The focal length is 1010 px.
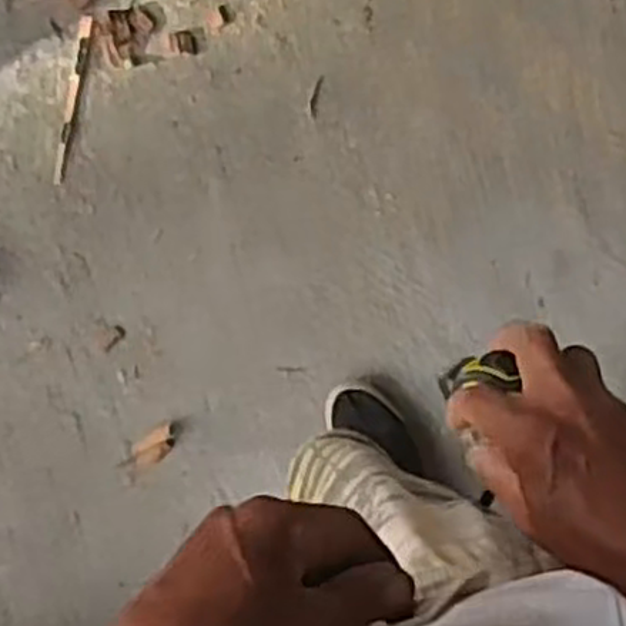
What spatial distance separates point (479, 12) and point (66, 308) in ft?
2.305

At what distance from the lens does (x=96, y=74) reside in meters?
1.347

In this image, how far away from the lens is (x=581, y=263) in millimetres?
1376

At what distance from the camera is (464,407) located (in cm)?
53.8

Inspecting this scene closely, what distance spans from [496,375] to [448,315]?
32.36 inches

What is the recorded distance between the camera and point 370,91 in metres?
1.366

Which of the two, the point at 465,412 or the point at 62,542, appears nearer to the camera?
the point at 465,412

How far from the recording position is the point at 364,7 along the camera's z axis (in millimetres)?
1372

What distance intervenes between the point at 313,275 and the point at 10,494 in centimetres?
48.4

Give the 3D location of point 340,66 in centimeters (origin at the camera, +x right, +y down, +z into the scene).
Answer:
(3.7, -34.0, 136.7)

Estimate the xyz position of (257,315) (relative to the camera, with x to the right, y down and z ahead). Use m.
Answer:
(-0.075, 0.003, 1.358)

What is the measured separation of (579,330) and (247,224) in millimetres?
474

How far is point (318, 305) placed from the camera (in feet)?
4.457

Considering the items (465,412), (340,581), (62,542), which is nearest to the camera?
(340,581)

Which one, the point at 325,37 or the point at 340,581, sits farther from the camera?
the point at 325,37

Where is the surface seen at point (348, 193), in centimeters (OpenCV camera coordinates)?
(4.8, -16.3, 135.7)

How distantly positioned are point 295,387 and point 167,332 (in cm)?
18.5

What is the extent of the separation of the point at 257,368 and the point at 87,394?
0.224 metres

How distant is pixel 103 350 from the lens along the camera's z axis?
133.3 centimetres

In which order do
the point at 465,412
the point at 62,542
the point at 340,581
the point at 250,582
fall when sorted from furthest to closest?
the point at 62,542 → the point at 465,412 → the point at 340,581 → the point at 250,582

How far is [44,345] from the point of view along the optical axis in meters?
1.335

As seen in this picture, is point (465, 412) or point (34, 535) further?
point (34, 535)

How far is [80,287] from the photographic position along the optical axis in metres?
1.337
